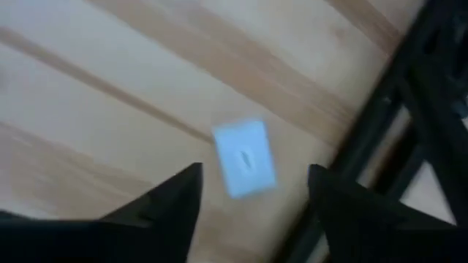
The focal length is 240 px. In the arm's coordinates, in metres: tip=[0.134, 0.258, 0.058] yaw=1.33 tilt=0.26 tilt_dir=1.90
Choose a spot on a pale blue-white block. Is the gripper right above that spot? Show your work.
Pale blue-white block: at (245, 158)
Where the gripper would land: (228, 137)
Offset right in the image ≈ 0.014 m
Offset up in the image ≈ -0.018 m
Image right, in the arm's axes = (cos(yaw), sin(yaw)) = (cos(1.33), sin(1.33)) = (0.238, 0.971)
Image up, in the arm's axes = (-sin(yaw), cos(yaw)) = (-0.971, 0.238)
Move = offset right × image right + offset up × image up = 0.014 × (0.238, 0.971) + (-0.018) × (-0.971, 0.238) = (0.021, 0.009) m
Goal = tip + move = (0.134, 0.258) + (0.021, 0.009) = (0.155, 0.267) m
Distance to move = √(0.021² + 0.009²) = 0.023 m
Lined up (within 0.02 m)? 0.023 ≥ 0.02, so no
